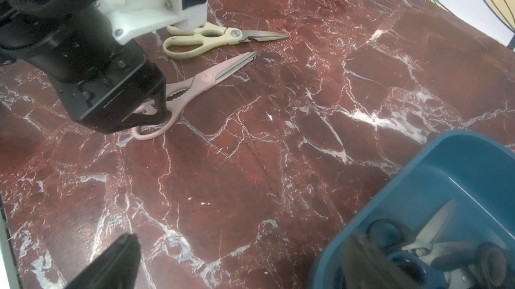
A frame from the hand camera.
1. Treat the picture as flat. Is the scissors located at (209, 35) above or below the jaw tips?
above
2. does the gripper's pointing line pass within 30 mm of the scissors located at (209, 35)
no
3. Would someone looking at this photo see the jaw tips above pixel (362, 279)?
yes
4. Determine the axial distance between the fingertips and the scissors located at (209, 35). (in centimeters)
32.4
